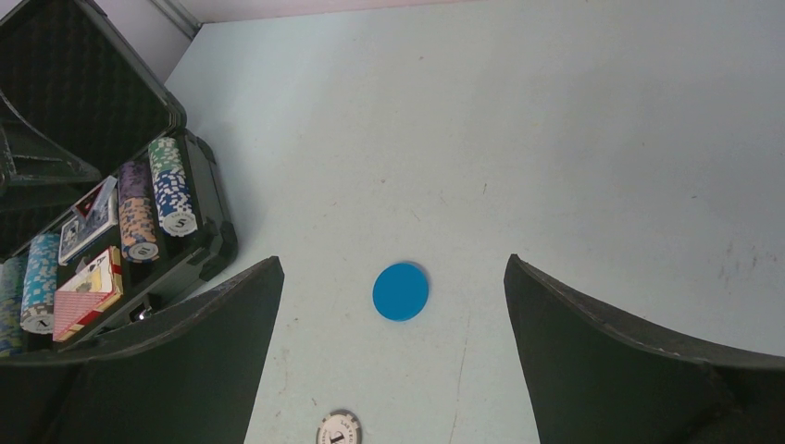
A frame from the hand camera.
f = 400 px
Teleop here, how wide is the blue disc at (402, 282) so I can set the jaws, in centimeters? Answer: 5.0
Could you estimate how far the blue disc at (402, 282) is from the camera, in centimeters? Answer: 34.5
